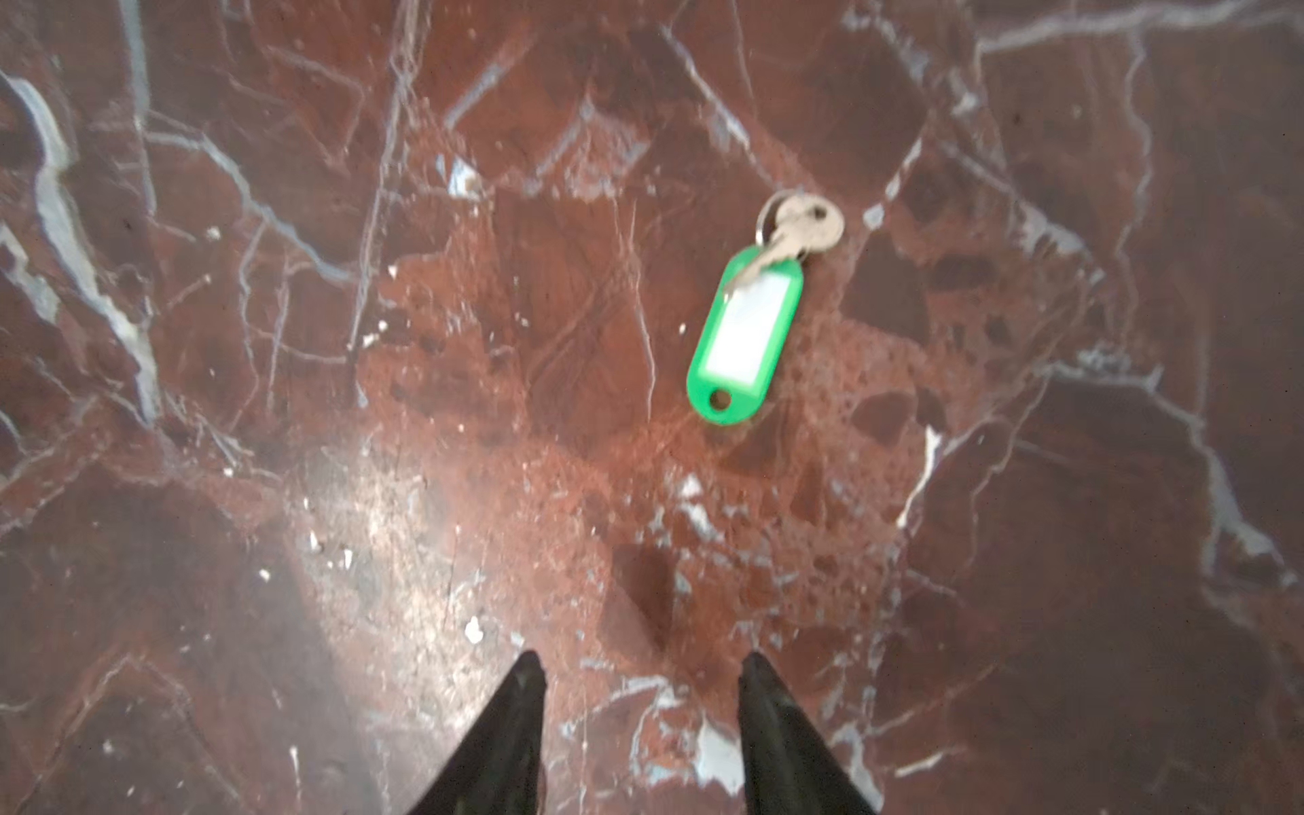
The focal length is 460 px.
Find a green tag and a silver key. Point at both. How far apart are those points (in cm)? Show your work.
Green tag: at (749, 320), depth ≈ 12.5 cm
Silver key: at (808, 219), depth ≈ 12.8 cm
Offset across the image ≈ 3.2 cm
Depth offset = 12.8 - 12.5 = 0.3 cm
Straight-line distance = √(offset across the image² + depth offset²) = √(3.2² + 0.3²) = 3.2 cm
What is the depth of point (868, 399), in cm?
12.9
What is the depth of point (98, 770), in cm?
13.6
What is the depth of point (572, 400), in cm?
13.4
